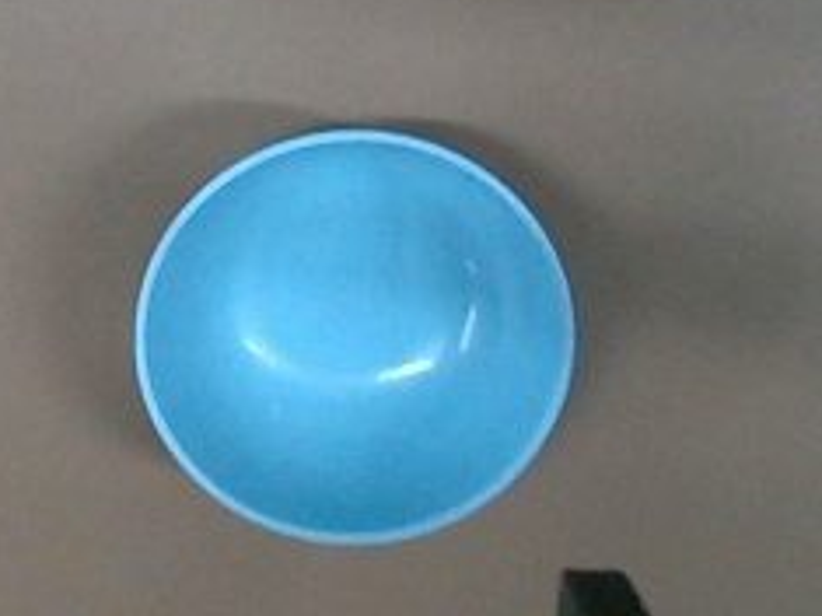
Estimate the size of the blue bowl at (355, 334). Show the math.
Actual size: about 13.6 cm
Edges: (138, 336), (571, 336)
Apparent size = 571 - 138 = 433 px
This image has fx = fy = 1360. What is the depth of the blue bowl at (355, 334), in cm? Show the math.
Depth = focal length * actual size / apparent size = 1360 * 13.6 / 433 = 42.7 cm
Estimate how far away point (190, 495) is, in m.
0.49
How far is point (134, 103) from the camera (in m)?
0.46
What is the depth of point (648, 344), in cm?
47.3
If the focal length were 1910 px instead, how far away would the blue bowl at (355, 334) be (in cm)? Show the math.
Depth = focal length * actual size / apparent size = 1910 * 13.6 / 433 = 60.0 cm
